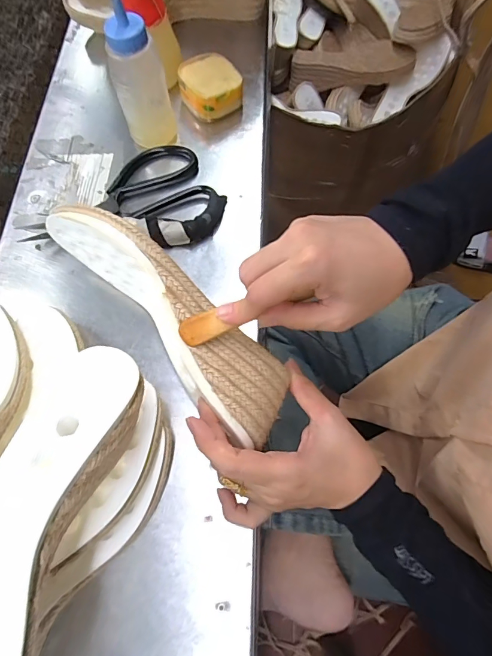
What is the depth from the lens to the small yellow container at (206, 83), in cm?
42.8
